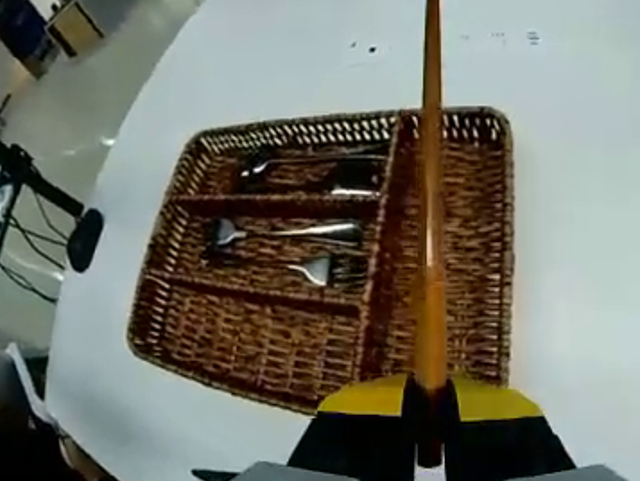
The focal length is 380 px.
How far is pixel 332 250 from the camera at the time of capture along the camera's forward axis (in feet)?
1.103

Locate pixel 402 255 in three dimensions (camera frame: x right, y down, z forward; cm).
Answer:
(6.7, 1.3, 30.5)

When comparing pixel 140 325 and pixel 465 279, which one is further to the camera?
pixel 140 325

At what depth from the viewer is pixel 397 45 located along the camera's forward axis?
42.0cm

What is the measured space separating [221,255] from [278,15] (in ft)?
1.429

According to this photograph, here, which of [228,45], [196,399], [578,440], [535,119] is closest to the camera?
[578,440]

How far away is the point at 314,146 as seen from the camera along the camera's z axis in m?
0.392

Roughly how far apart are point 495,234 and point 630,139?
0.555 feet

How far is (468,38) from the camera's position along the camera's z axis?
37.9 cm

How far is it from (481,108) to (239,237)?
0.262 metres

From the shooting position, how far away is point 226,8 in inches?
26.91

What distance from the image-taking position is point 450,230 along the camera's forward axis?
29.7 cm

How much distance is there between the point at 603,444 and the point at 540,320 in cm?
11.3

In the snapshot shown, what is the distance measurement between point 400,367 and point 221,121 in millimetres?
396

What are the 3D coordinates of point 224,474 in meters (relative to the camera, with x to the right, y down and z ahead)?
(-0.107, 0.223, 0.310)

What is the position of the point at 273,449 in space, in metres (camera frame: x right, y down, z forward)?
(-0.052, 0.183, 0.299)

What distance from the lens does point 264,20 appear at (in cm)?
58.3

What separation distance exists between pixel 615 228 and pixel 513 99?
6.59 inches

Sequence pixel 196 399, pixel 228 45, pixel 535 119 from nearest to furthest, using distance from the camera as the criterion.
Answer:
pixel 535 119
pixel 196 399
pixel 228 45

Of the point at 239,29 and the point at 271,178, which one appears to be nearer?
the point at 271,178

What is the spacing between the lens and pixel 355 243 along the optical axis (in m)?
0.327

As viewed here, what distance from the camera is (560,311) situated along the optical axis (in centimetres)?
23.9

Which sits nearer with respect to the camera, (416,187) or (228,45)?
(416,187)
